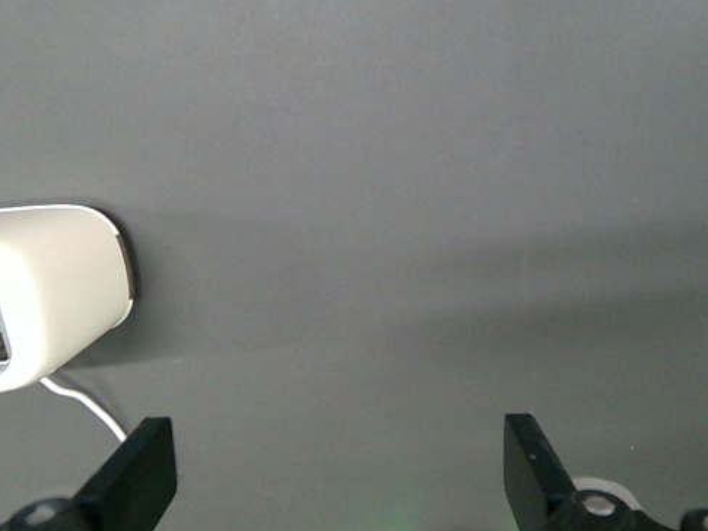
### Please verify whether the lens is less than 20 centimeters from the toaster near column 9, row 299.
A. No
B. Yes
A.

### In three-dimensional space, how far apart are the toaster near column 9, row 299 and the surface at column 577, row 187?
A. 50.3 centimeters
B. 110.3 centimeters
A.

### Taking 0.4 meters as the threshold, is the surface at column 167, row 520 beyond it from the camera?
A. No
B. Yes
B.

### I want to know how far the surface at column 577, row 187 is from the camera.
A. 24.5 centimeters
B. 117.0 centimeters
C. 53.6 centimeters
C.

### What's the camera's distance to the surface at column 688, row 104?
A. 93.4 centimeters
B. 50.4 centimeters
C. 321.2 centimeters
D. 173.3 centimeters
B.

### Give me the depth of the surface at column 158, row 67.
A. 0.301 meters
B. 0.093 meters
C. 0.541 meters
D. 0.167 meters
C.

